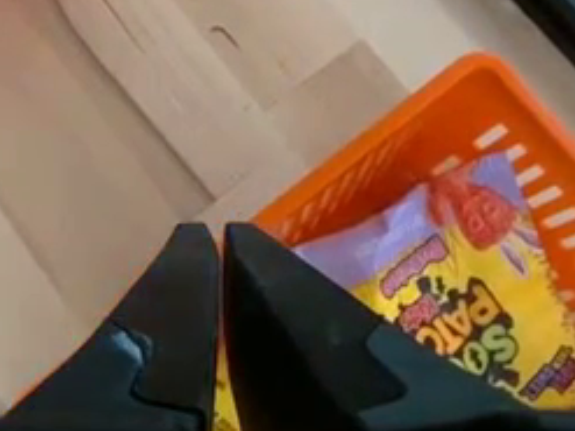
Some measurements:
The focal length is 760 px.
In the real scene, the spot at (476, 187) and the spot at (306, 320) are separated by 15 cm, point to point.
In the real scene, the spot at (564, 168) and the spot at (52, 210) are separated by 15 cm, point to point.
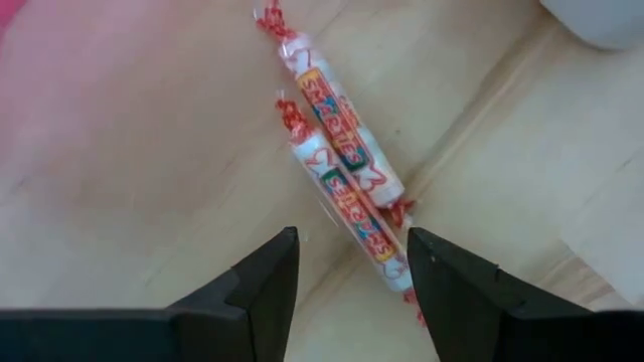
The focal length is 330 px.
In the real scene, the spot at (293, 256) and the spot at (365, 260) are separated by 4 cm, point to point.
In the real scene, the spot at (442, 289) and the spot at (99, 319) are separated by 7 cm, point to point.
